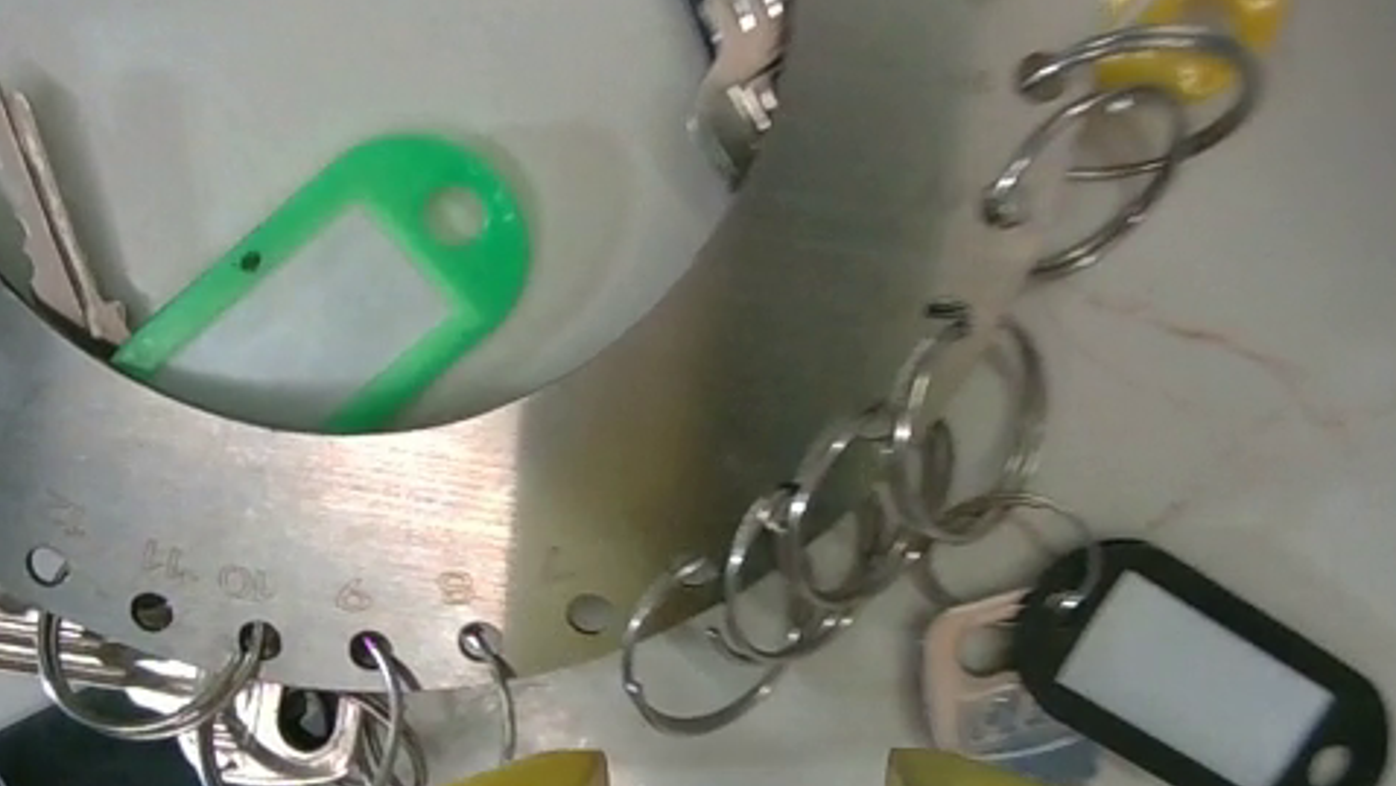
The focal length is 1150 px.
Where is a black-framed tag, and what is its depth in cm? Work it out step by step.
Pixel: (1333, 775)
Edge pixels: (1154, 772), (1253, 606)
Span in pixels = √((1253 − 1154)² + (772 − 606)²) = 193 px
Actual span ≈ 2.2 cm
Depth = focal length × actual span / span in pixels = 1150 × 2.2 / 193 = 13.1 cm
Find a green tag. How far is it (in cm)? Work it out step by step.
Pixel: (392, 264)
Edge pixels: (227, 408), (498, 173)
Span in pixels = √((498 − 227)² + (408 − 173)²) = 359 px
Actual span ≈ 3.7 cm
Depth = focal length × actual span / span in pixels = 1150 × 3.7 / 359 = 11.9 cm
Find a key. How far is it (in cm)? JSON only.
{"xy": [68, 287], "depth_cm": 11.3}
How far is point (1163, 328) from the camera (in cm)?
12.0
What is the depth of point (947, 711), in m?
0.128
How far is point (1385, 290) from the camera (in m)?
0.120
